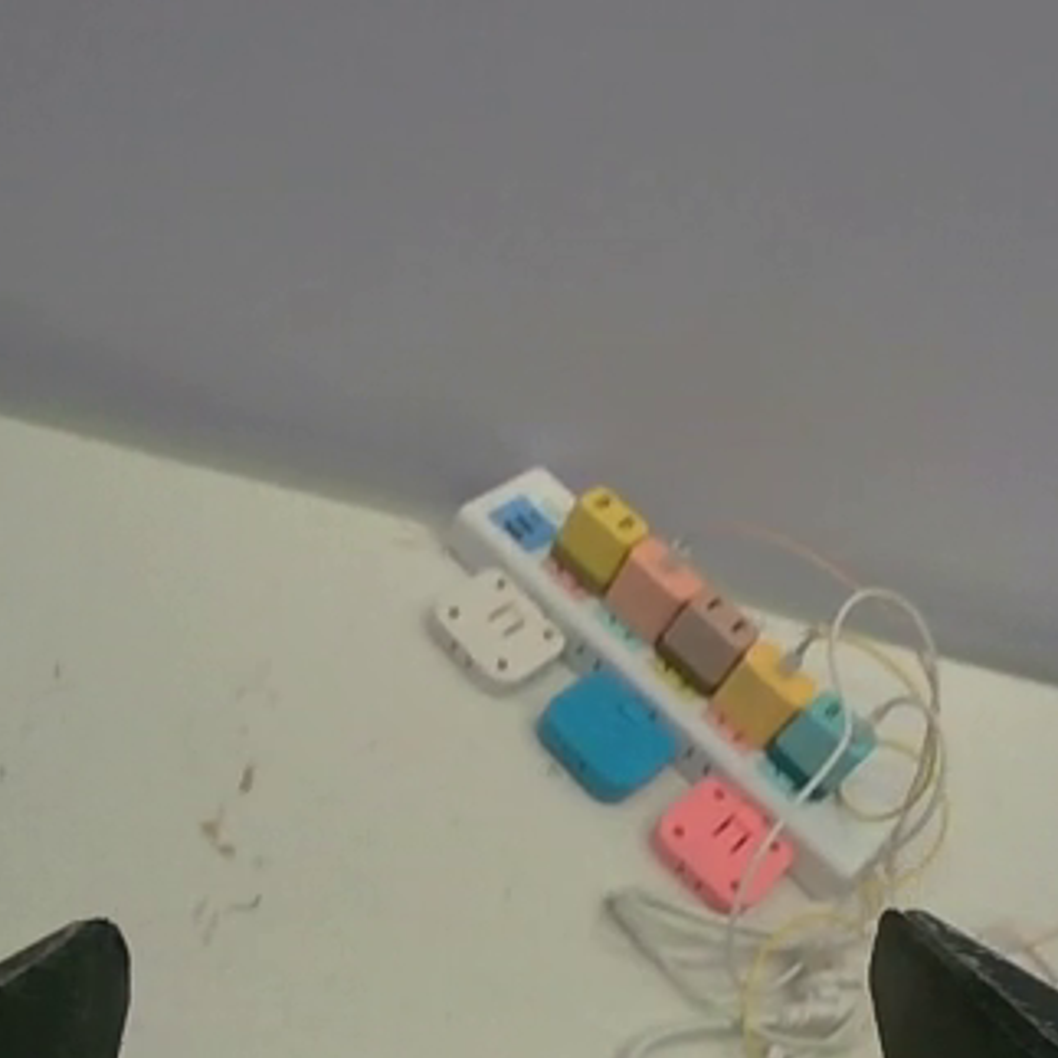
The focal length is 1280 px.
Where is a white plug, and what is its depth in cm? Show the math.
Pixel: (489, 627)
Edge pixels: (453, 589), (536, 672)
Span in pixels = √((536 − 453)² + (672 − 589)²) = 117 px
True span ≈ 6.7 cm
Depth = focal length × true span / span in pixels = 1280 × 6.7 / 117 = 73.3 cm
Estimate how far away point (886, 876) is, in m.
0.726
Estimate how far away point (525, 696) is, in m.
0.701
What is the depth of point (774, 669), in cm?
68.3
